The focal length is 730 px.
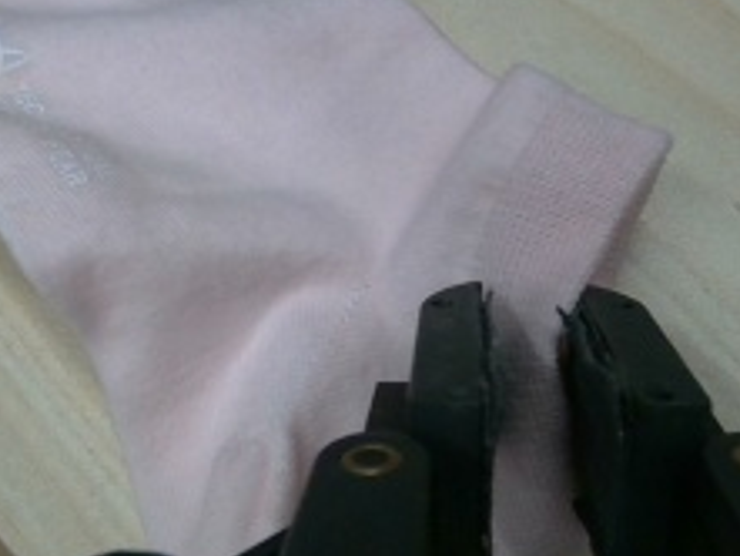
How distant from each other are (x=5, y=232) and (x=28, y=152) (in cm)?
1.1

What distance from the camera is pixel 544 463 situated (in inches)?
3.39

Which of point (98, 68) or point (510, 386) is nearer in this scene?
point (510, 386)

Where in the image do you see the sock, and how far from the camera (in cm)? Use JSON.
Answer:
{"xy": [209, 185], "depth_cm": 10.4}

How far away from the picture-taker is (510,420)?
0.088 m

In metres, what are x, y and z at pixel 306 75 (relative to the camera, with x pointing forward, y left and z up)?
(0.110, 0.009, 0.030)

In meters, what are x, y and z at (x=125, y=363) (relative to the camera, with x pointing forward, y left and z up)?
(0.099, 0.031, -0.011)

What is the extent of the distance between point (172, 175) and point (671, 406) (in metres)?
0.072

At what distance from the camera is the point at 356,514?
6.1 cm

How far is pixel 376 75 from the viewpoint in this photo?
0.110 metres

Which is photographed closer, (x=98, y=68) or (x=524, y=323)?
(x=524, y=323)

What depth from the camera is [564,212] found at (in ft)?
0.296

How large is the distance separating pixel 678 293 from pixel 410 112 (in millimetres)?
51

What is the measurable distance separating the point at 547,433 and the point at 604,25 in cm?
7.9

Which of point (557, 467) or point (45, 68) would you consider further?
point (45, 68)

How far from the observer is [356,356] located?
0.316ft

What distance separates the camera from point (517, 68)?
3.85 inches

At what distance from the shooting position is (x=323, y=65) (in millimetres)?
110
